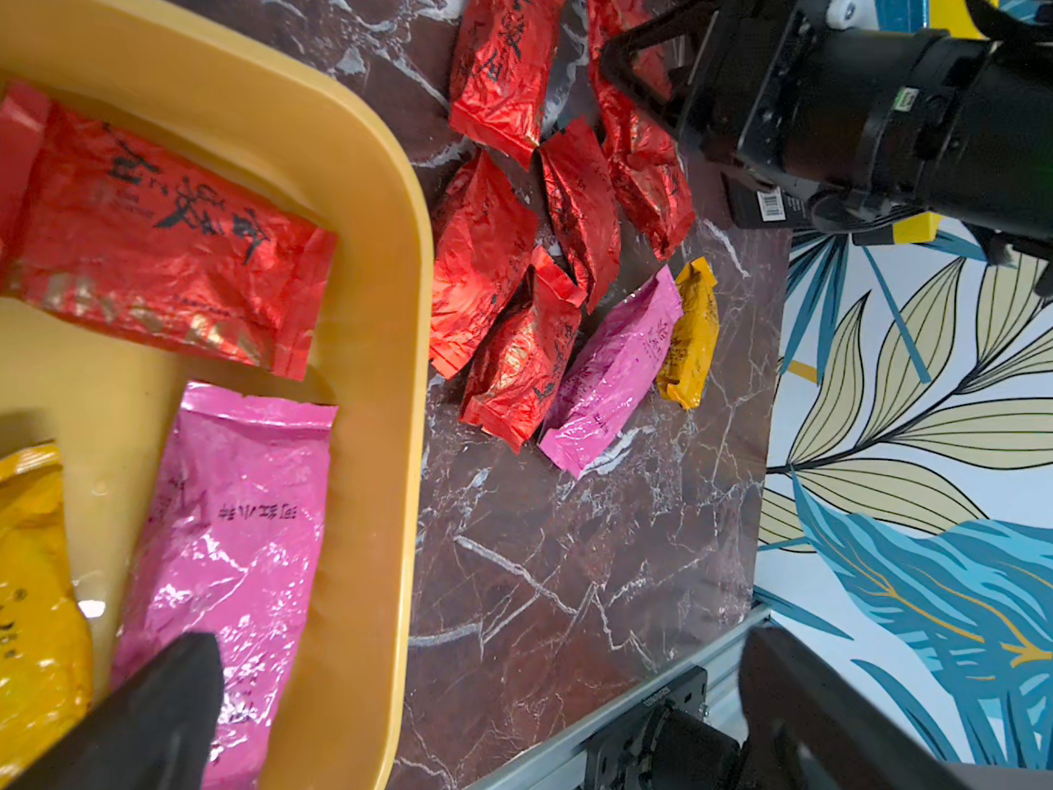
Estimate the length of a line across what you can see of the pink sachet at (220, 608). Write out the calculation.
True span ≈ 5.9 cm
Edges: (128, 586), (303, 628)
Span in the image = √((303 − 128)² + (628 − 586)²) = 180 px
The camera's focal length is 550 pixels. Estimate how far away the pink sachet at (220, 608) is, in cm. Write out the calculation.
Depth = focal length × true span ÷ span in the image = 550 × 5.9 ÷ 180 = 18.0 cm
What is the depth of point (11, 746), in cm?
13.8
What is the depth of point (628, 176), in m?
0.36
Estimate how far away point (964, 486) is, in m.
0.59
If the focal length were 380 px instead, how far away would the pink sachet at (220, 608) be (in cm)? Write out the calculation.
Depth = focal length × true span ÷ span in the image = 380 × 5.9 ÷ 180 = 12.5 cm
